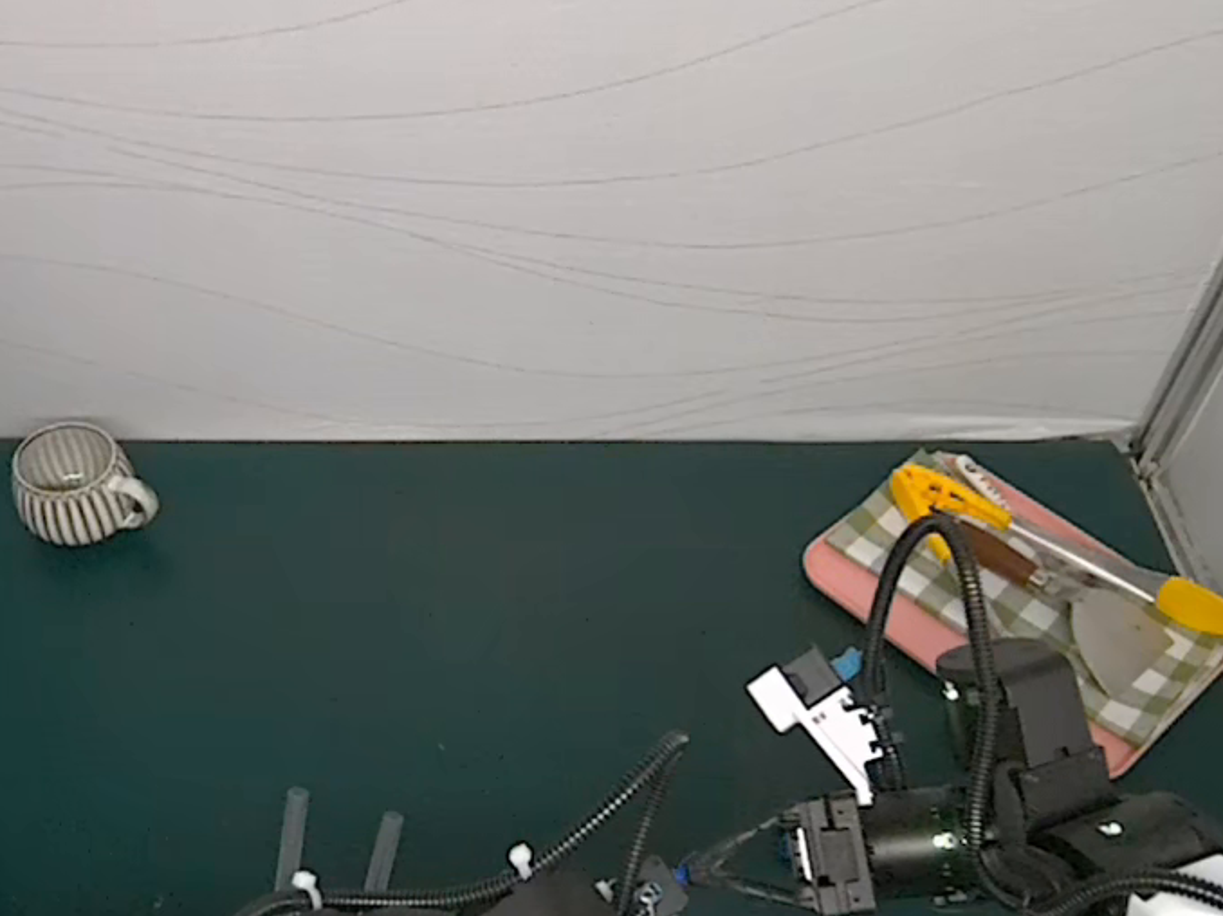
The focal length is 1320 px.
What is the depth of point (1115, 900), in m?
0.59
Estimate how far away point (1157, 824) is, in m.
0.62
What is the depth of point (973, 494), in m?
1.17
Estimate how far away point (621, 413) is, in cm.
123.7
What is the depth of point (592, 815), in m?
0.57
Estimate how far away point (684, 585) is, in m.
1.18
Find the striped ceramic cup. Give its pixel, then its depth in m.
(76, 489), 1.105 m
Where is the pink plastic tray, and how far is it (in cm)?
(1061, 520), 116.8 cm
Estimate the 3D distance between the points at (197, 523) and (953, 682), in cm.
68.9
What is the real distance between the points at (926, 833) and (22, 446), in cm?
80.2
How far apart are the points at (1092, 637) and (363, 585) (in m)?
0.62
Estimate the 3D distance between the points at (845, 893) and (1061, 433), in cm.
77.0
